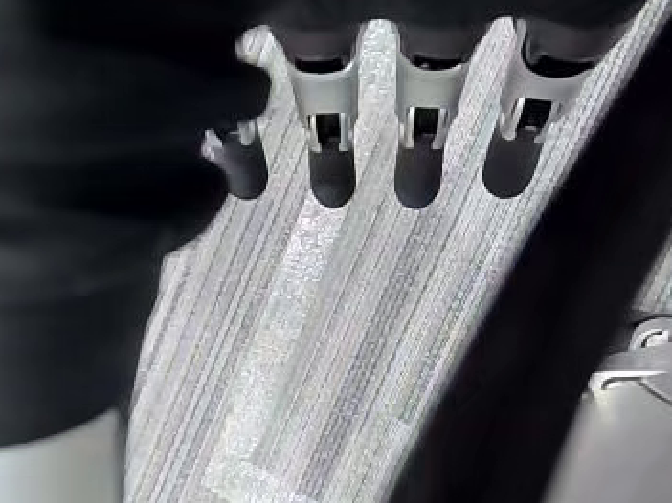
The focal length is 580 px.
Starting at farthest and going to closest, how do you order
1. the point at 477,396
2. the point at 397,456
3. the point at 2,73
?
the point at 397,456 → the point at 477,396 → the point at 2,73

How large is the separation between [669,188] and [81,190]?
0.074 m

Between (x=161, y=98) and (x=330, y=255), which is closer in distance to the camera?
(x=161, y=98)

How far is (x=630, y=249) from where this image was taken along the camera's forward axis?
80 mm

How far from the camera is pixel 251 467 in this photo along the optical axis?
0.631 metres

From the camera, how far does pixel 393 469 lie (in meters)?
0.585

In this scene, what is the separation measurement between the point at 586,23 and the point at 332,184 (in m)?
0.101

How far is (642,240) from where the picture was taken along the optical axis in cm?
8.1

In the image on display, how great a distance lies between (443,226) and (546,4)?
1.721 feet

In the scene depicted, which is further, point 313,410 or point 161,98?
point 313,410

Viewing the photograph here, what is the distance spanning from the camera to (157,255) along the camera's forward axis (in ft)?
0.199

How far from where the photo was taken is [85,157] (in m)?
0.052

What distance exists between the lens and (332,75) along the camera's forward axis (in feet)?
0.435

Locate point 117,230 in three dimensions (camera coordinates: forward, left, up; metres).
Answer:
(0.055, 0.021, 0.002)

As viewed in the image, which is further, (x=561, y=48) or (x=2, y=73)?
(x=561, y=48)

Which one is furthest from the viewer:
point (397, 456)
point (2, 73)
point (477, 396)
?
point (397, 456)

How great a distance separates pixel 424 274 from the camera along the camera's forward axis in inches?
23.58

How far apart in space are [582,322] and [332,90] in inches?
3.24

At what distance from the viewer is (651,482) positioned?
16.6 cm

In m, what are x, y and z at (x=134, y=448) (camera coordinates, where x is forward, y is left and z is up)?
(0.680, 0.244, -0.239)

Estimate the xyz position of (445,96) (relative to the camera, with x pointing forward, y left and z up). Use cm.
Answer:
(13.9, -2.5, 3.6)

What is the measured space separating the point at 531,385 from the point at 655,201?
0.030 m

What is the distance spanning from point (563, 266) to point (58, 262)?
0.063 metres
